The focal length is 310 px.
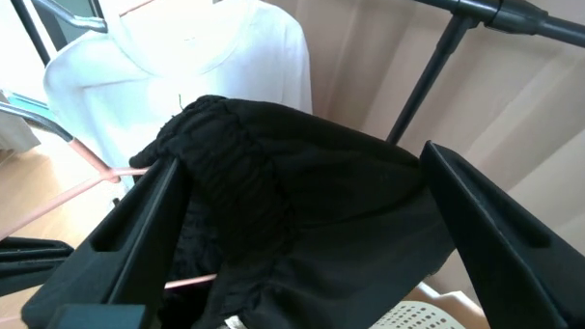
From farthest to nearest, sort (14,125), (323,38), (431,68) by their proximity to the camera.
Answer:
(14,125), (323,38), (431,68)

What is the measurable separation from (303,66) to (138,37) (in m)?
0.307

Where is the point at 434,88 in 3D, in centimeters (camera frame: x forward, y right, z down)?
(69.6, 31.3, -16.9)

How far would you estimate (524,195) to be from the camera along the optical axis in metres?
0.793

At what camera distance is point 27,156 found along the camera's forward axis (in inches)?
57.59

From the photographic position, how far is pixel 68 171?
1.470m

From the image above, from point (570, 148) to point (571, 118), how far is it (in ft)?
0.253

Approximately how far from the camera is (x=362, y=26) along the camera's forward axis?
2.123 ft

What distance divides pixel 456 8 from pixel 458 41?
0.037 metres

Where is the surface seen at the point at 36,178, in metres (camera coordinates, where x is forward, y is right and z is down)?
(1.406, -1.191, 0.067)

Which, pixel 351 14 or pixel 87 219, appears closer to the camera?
pixel 351 14

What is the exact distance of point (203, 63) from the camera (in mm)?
529

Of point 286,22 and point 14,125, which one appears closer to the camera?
point 286,22

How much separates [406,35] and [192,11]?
0.382 meters

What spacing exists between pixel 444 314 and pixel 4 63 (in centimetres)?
211.4

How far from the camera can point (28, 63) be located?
1367 mm

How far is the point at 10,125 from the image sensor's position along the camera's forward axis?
132.9cm

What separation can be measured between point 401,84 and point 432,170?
0.576 meters

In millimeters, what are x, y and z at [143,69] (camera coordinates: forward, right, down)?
(484, -235, -149)

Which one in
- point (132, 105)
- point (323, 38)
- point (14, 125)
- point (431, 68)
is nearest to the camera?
point (431, 68)

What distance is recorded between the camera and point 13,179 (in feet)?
4.497

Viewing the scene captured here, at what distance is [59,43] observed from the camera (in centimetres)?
97.5

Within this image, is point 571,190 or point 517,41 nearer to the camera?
point 517,41
